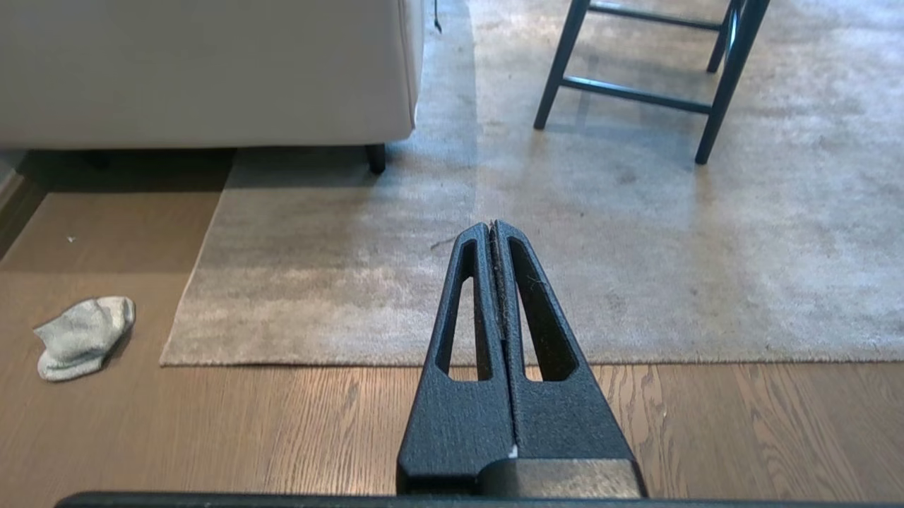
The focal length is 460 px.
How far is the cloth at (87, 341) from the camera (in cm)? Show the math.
Actual span ~ 11.9 cm
Edge pixels: (74, 304), (97, 370)
Span in pixels = sqrt((97 - 74)**2 + (370 - 304)**2) = 70 px
Distance from the camera = focal length * actual span / span in pixels = 460 * 11.9 / 70 = 78.2 cm
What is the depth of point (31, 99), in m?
0.777
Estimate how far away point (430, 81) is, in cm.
117.6
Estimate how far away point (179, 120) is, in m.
0.815
